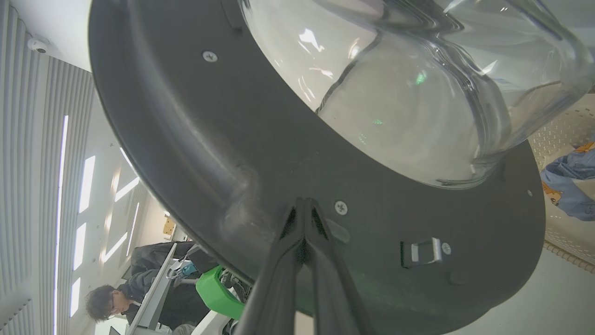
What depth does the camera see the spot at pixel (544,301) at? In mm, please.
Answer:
~362 millimeters
